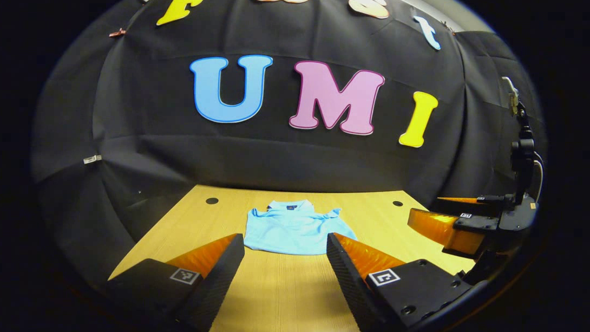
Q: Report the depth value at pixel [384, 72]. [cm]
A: 53.4 centimeters from the camera.
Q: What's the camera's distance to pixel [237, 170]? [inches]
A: Close to 26.9 inches.
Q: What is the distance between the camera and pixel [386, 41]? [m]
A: The depth is 0.461 meters.
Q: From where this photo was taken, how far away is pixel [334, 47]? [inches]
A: Around 19.4 inches.
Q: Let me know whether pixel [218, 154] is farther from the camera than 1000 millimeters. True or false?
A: false
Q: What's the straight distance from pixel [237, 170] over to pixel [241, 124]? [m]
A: It comes to 0.220 meters.
